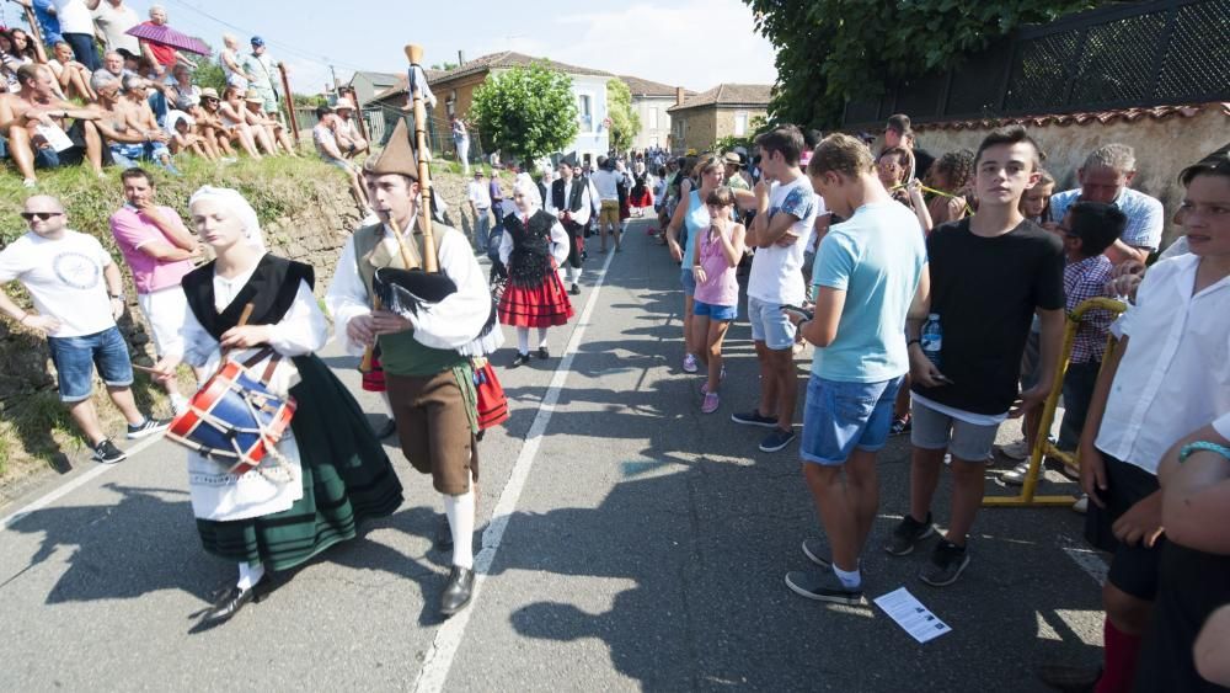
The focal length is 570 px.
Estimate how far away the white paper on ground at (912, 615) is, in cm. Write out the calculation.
Edges: (887, 593), (937, 637)
True span ≈ 30.2 cm
Apparent span = sqrt((937 - 887)^2 + (637 - 593)^2) = 67 px
Distance from the camera = focal length * true span / apparent span = 570 * 30.2 / 67 = 256.9 cm
